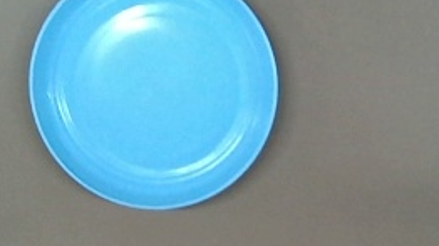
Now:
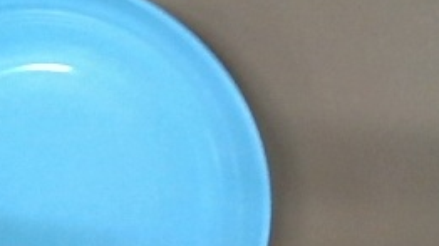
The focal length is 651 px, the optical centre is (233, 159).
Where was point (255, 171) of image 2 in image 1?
[267, 65]
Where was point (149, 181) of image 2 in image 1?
[211, 75]
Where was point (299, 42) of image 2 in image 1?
out of view
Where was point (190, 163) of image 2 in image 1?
[232, 64]
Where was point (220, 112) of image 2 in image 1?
[247, 35]
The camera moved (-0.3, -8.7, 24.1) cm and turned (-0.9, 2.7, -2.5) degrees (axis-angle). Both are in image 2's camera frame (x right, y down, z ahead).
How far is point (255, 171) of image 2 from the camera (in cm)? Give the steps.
In image 1: (267, 65)
Lens distortion: small
With the camera's turn undone = (267, 65) rotated by (0.9, -2.7, 2.5) degrees = (241, 56)
Shift in y = 56 - 171 = -115 px
Pixels from centre = 56 - 159 = -103 px
Depth = (focal length × move down - pixels from centre × move ahead) / shift = (651 × (-8.7) - (-103) × 24.1) / (-115) = (-5663.7 - (-2482.3)) / (-115) = -3181.4 / (-115) = 27.7 cm
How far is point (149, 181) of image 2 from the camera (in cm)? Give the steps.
In image 1: (211, 75)
Lens distortion: small
With the camera's turn undone = (211, 75) rotated by (0.9, -2.7, 2.5) degrees = (184, 63)
Shift in y = 63 - 181 = -118 px
Pixels from centre = 63 - 159 = -96 px
Depth = (focal length × move down - pixels from centre × move ahead) / shift = (651 × (-8.7) - (-96) × 24.1) / (-118) = (-5663.7 - (-2313.6)) / (-118) = -3350.1 / (-118) = 28.4 cm
